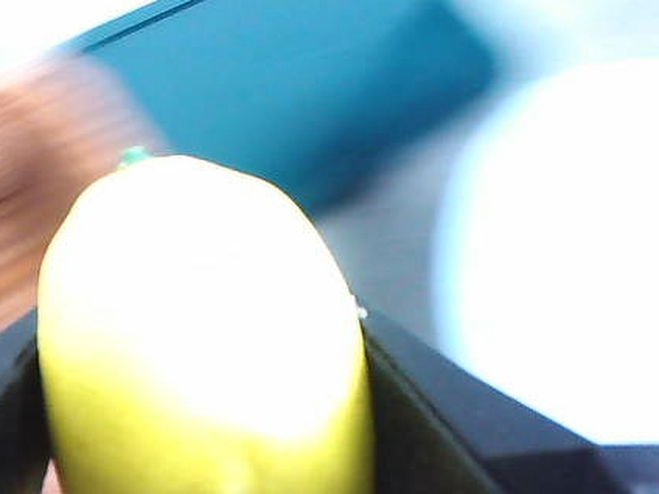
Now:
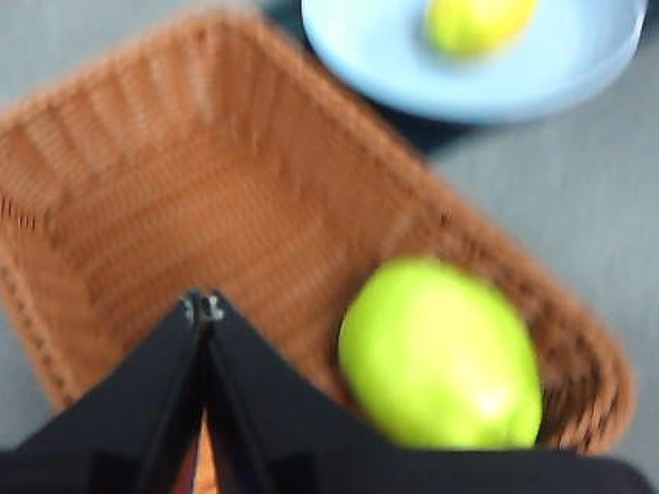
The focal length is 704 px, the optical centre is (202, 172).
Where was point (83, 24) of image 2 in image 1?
out of view
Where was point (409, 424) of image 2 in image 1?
out of view
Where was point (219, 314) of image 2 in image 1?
on the gripper
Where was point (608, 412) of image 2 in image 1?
out of view
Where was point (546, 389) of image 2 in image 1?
out of view
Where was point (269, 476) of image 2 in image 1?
on the gripper
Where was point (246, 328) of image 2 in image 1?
on the gripper
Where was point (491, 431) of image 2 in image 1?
out of view
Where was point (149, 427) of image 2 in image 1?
on the gripper
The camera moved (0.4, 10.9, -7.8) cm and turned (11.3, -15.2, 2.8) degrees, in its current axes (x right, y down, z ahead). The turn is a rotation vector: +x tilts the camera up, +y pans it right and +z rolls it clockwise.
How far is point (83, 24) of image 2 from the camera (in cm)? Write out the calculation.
Match in image 1: out of view, so can't triangulate
Depth: about 52.0 cm
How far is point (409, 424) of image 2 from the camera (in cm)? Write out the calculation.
Match in image 1: out of view, so can't triangulate
Depth: about 26.0 cm
